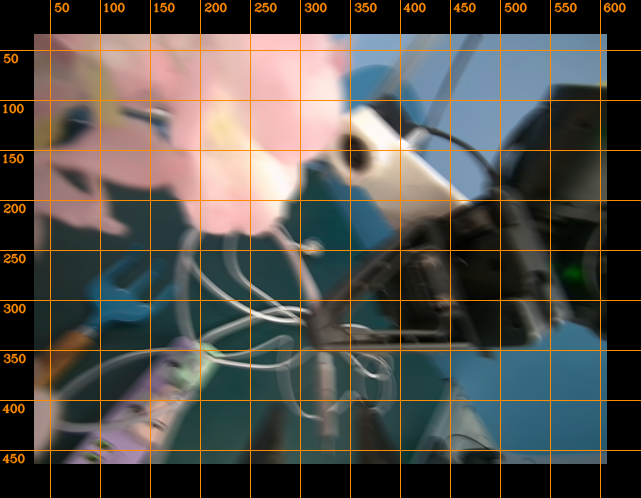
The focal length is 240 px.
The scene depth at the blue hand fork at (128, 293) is 28.7 cm.
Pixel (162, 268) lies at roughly 33.3 cm from the camera.
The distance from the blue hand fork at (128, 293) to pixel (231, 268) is 14.0 cm.
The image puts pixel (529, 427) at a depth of 51.9 cm.
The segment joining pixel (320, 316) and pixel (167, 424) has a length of 22.7 cm.
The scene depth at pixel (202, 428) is 26.6 cm.
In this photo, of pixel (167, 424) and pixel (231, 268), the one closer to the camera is pixel (167, 424).
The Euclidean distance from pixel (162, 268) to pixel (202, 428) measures 19.9 cm.
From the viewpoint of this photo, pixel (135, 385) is 25.1 cm away.
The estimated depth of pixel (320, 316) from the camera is 10.6 cm.
